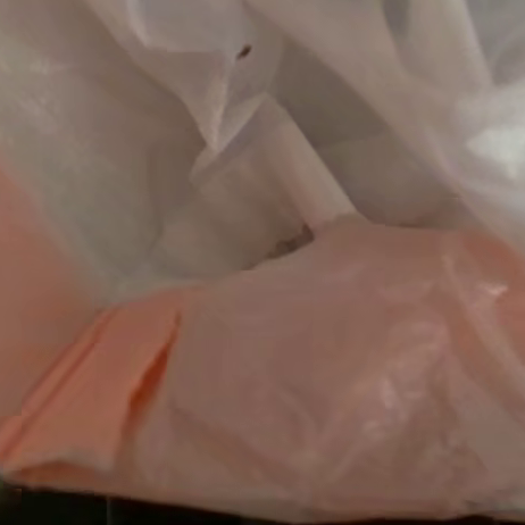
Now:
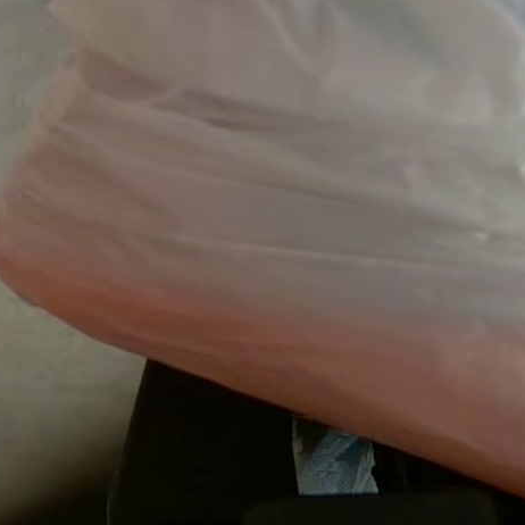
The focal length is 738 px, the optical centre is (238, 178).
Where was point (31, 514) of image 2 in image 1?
out of view
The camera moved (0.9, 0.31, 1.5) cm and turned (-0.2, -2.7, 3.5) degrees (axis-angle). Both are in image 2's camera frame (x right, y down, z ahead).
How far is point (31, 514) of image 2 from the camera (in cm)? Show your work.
Same point in image 1: out of view, so can't triangulate
Estimated depth ≈ 53.8 cm
